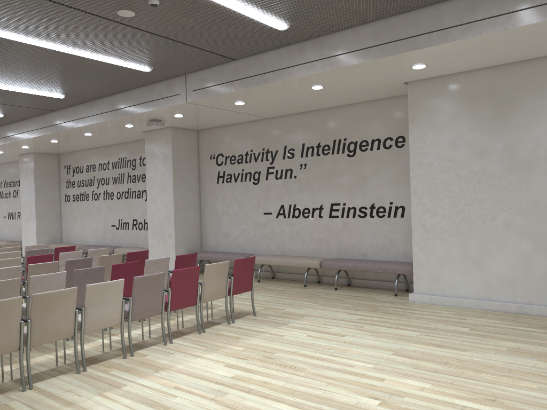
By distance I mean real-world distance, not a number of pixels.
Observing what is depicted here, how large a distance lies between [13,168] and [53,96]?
994cm

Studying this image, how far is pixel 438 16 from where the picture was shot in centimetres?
571

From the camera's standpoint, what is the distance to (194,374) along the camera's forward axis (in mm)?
4656

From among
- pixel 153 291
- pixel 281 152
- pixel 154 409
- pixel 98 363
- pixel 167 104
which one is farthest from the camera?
pixel 281 152

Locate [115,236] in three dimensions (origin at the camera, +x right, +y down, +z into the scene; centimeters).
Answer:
(-469, 93, 1401)

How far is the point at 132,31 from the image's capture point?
6316 millimetres

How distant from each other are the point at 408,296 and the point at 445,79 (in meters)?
3.41

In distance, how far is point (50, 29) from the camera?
615 centimetres

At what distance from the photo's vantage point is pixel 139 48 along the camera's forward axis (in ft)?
23.0

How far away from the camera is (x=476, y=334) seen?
5.67m

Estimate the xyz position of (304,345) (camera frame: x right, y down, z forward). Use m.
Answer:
(0.35, 1.62, 5.47)

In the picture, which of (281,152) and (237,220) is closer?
(281,152)

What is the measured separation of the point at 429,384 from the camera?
4229mm

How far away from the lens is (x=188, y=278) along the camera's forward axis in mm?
5887

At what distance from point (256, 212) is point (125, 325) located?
4.60 m

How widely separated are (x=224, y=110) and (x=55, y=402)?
6424 mm

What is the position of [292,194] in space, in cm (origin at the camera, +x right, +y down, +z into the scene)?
(41, -24, 1003)

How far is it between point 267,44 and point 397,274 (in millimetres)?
4635

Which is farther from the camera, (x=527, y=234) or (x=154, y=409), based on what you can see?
(x=527, y=234)

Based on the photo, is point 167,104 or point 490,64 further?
point 167,104

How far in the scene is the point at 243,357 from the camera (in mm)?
5103

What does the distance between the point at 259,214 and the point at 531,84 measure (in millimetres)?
5928

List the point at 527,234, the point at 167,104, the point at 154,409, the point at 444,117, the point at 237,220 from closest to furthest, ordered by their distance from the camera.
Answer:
1. the point at 154,409
2. the point at 527,234
3. the point at 444,117
4. the point at 167,104
5. the point at 237,220
